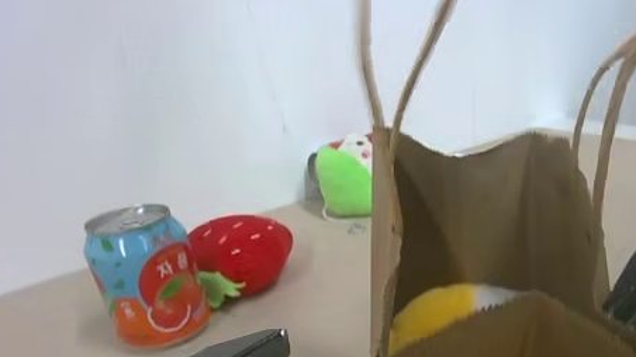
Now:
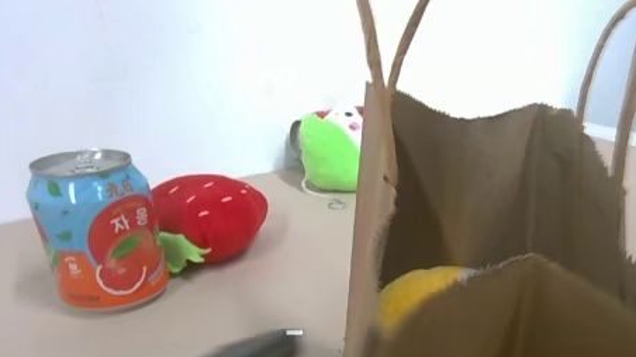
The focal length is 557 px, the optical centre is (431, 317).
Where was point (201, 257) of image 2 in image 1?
[237, 291]
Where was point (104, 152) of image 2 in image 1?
[146, 207]
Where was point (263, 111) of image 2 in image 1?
[282, 148]
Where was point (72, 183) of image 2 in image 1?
[121, 238]
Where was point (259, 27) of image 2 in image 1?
[271, 71]
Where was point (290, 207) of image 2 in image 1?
[313, 236]
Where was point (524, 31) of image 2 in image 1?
[522, 41]
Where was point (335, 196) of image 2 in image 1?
[354, 220]
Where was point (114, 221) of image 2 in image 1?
[160, 267]
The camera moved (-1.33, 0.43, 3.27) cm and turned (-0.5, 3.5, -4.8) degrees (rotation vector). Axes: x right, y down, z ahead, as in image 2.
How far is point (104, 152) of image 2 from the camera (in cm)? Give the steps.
Same point in image 1: (146, 207)
Lens distortion: small
Corrected for the turn = (146, 207) rotated by (0.5, -3.5, 4.8) degrees = (112, 172)
Disparity in y = 172 - 152 = 20 px
Pixels from centre = 172 - 317 = -145 px
Depth = (focal length * move down - pixels from centre * move ahead) / disparity = (557 * 0.43 - (-145) * 3.27) / 20 = (239.51 - (-474.15)) / 20 = 713.66 / 20 = 35.7 cm
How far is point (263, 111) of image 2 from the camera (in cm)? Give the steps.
Same point in image 1: (282, 148)
Lens distortion: small
Corrected for the turn = (282, 148) rotated by (0.5, -3.5, 4.8) degrees = (260, 126)
Disparity in y = 126 - 111 = 15 px
Pixels from centre = 126 - 317 = -191 px
Depth = (focal length * move down - pixels from centre * move ahead) / disparity = (557 * 0.43 - (-191) * 3.27) / 15 = (239.51 - (-624.57)) / 15 = 864.08 / 15 = 57.6 cm
